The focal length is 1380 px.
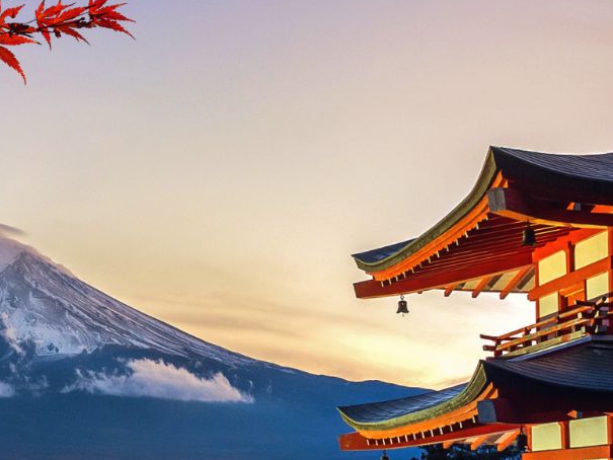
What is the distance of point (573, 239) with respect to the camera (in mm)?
14774

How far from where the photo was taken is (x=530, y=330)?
1503 centimetres

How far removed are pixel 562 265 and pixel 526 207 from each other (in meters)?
2.71

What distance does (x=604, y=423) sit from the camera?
1364cm

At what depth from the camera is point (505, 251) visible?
648 inches

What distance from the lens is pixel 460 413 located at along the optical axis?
559 inches

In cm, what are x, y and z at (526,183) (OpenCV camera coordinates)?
(198, -42, 1257)

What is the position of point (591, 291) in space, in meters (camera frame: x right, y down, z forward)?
(2.94, 0.63, 14.44)

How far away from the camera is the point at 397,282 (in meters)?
18.2

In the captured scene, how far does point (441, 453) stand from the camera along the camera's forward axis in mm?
36512

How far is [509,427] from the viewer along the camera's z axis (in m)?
16.1

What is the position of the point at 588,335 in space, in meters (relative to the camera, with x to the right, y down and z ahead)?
(2.71, 1.02, 13.48)

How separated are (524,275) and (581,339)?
4.61 metres

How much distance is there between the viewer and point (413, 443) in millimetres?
17295
